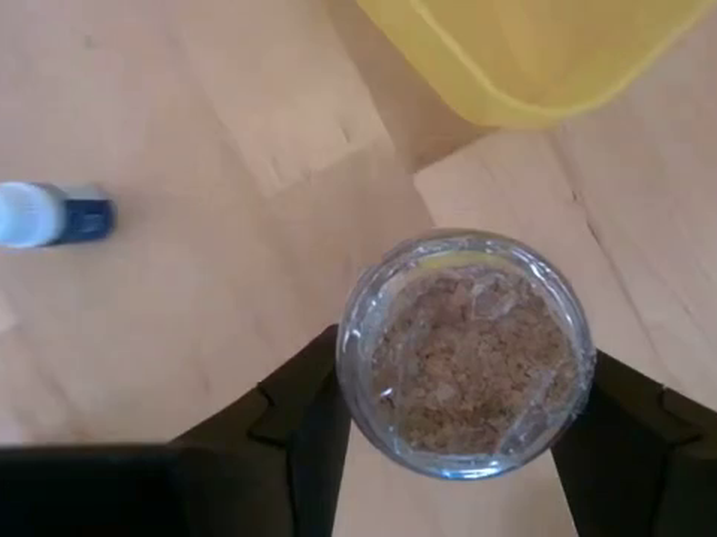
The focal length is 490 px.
closer to camera (pixel column 88, row 476 vs pixel column 156, row 425) ... pixel column 88, row 476
pixel column 247, row 76 depth (from camera) (centimeters) ... 16.0
distance pixel column 416, row 263 to pixel column 156, row 425 (centimeters) ... 14.2
pixel column 384, row 506 observed depth (centimeters) ... 17.2
pixel column 416, row 263 observed depth (centimeters) ... 7.2
pixel column 493, row 373 distance to camera (centimeters) ... 6.8
camera depth of pixel column 318, row 385 (centimeters) ... 7.6
